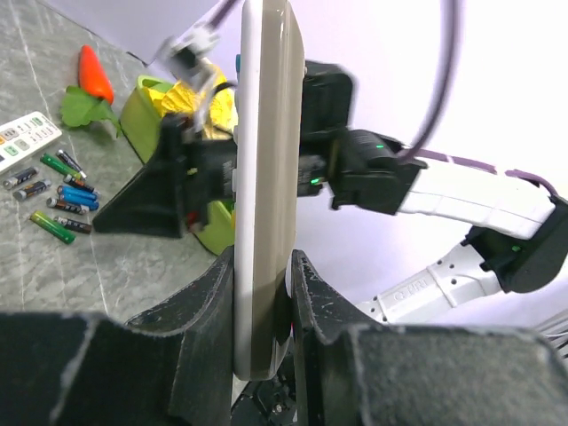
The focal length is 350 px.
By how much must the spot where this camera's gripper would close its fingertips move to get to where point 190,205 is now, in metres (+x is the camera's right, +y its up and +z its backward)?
(-0.072, 0.026, -0.145)

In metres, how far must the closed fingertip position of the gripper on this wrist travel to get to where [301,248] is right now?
0.675

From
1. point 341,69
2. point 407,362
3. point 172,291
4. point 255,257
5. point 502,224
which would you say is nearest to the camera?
point 407,362

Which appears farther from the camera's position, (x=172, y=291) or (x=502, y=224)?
(x=172, y=291)

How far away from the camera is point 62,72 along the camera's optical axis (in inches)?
20.66

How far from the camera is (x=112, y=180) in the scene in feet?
1.558

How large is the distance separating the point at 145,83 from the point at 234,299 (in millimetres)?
568

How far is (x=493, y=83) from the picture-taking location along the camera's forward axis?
711 mm

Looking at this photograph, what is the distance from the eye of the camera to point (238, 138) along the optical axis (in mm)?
111

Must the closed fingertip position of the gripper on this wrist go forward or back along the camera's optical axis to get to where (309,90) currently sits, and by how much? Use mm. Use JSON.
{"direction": "forward", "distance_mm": 116}

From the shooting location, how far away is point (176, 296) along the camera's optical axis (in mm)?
92

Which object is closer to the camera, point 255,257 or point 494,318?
point 255,257

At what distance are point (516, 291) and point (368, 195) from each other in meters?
0.258

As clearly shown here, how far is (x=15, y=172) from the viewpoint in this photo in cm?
34.6

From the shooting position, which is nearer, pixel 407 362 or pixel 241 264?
pixel 407 362

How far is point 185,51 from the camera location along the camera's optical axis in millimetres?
262

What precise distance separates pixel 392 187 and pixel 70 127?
42.5cm

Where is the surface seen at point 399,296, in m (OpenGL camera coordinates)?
(0.158, -0.111, -0.469)

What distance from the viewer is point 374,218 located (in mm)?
774

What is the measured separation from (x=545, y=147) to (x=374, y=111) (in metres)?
0.351

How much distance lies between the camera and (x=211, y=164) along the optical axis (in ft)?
0.930

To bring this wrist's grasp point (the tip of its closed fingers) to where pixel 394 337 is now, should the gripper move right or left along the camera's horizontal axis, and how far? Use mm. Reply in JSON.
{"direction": "right", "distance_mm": 17}

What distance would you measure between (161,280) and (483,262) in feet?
1.328

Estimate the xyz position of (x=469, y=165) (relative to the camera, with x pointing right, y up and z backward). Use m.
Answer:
(0.194, 0.052, -0.358)

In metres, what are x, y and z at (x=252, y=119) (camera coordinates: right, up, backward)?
(-0.009, 0.030, -0.107)

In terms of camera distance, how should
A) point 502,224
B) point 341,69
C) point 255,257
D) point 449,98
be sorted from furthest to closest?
point 449,98 > point 502,224 > point 341,69 > point 255,257

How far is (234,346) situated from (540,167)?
0.813m
